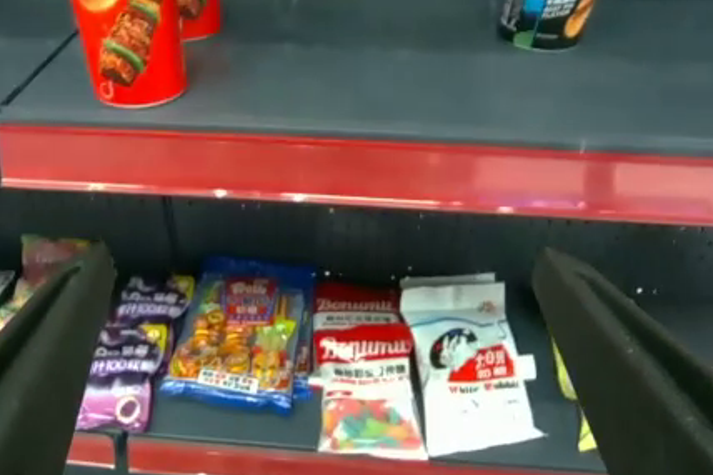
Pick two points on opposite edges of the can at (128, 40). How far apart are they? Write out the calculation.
Actual size ≈ 6.2 cm
Endpoints: (82, 46), (180, 35)
Apparent size = √((180 − 82)² + (46 − 35)²) = 99 px
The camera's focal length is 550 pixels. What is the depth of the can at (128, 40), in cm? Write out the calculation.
Distance = focal length × actual size ÷ apparent size = 550 × 6.2 ÷ 99 = 34.4 cm
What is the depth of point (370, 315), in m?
0.73
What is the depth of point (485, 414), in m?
0.64
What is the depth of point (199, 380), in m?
0.65
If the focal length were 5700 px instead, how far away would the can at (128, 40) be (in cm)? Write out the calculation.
Distance = focal length × actual size ÷ apparent size = 5700 × 6.2 ÷ 99 = 357.0 cm
